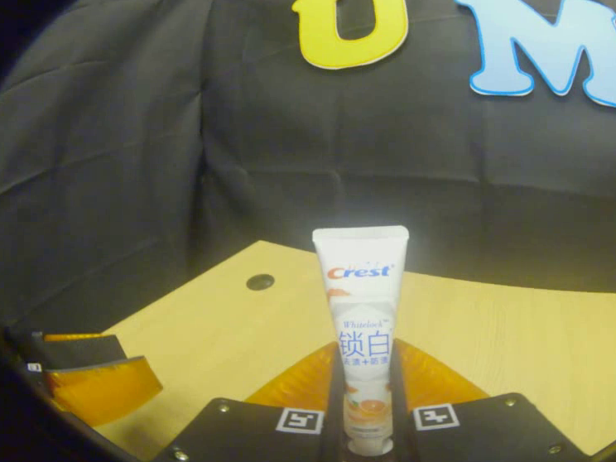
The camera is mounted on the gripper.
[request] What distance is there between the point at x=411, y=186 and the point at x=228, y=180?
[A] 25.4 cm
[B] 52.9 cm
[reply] [B] 52.9 cm
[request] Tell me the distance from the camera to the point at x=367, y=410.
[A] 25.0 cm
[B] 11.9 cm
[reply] [B] 11.9 cm
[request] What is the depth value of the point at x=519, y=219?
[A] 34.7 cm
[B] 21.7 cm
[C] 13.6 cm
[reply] [A] 34.7 cm
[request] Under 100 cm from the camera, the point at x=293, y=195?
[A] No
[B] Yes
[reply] [B] Yes
